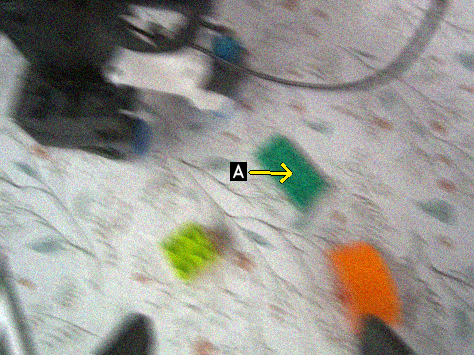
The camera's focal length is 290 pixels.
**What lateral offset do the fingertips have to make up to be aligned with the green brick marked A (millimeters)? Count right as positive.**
31

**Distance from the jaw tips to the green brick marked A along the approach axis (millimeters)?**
171

